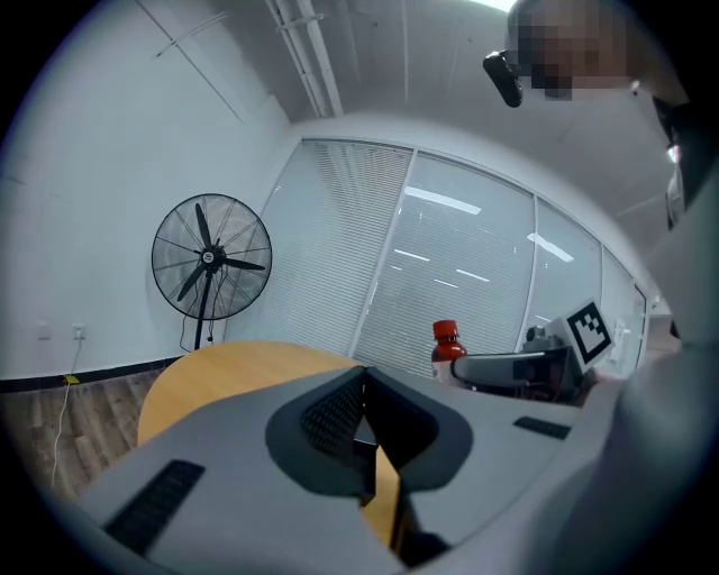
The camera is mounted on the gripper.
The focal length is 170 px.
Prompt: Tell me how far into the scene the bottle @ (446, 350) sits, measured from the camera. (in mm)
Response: 182 mm

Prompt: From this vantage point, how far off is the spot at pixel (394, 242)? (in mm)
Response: 1095 mm

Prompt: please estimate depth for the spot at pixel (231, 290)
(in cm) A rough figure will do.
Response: 96 cm

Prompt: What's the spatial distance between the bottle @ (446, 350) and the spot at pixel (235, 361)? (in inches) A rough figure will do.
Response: 27 in

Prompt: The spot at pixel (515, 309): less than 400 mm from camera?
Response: no

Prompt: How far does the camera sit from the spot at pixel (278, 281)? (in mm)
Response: 1171 mm

